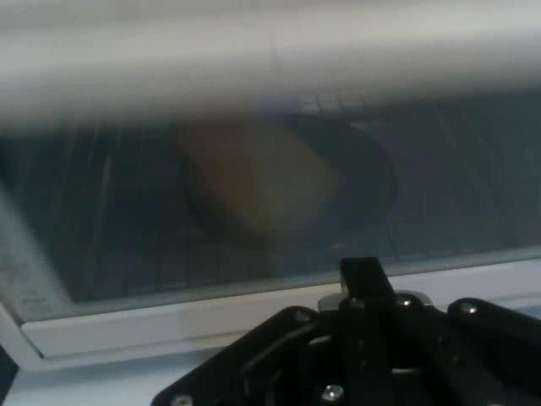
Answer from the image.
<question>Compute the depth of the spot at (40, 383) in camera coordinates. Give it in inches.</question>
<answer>15.1 in</answer>
